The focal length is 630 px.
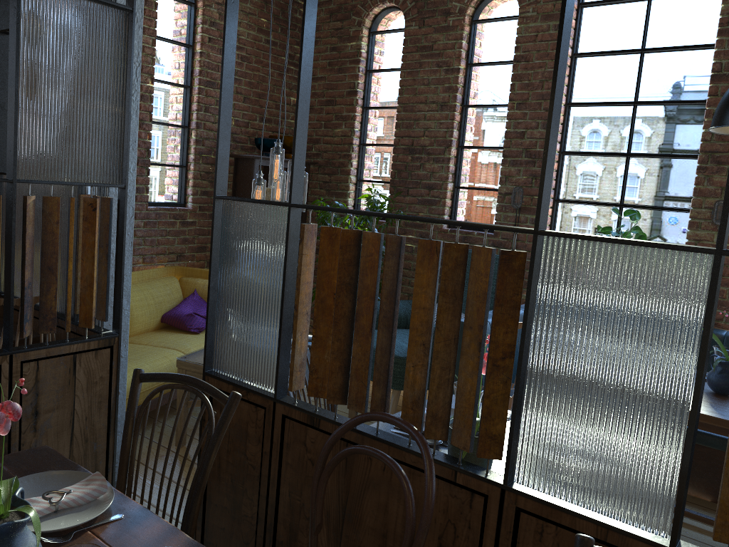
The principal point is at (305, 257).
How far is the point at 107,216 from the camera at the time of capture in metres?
2.48

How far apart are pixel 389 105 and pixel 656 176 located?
2.10 metres

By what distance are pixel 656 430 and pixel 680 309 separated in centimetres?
25

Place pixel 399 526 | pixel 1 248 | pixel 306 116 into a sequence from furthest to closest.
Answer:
1. pixel 1 248
2. pixel 306 116
3. pixel 399 526

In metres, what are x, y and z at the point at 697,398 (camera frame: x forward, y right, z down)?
(1.20, 0.75, 0.27)

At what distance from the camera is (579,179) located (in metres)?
4.46

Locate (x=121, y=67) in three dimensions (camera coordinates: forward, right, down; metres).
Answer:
(2.38, -0.70, -0.72)

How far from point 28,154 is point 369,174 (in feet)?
11.9

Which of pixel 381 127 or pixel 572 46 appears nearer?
pixel 572 46

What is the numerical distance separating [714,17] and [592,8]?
0.75 metres

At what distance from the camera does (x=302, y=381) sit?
1.89 m

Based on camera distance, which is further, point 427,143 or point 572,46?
point 427,143

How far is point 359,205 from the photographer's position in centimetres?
550

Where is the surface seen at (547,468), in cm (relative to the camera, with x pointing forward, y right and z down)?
(142, 55, 48)

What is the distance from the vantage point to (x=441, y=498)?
1.57 m

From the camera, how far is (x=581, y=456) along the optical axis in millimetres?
1372

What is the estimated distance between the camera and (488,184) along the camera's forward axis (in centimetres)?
475

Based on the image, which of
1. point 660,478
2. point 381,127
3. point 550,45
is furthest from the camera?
point 381,127

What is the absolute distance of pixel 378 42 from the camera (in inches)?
209

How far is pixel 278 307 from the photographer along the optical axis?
193 cm

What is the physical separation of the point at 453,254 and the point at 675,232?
329cm

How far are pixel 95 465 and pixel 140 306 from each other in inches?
72.5
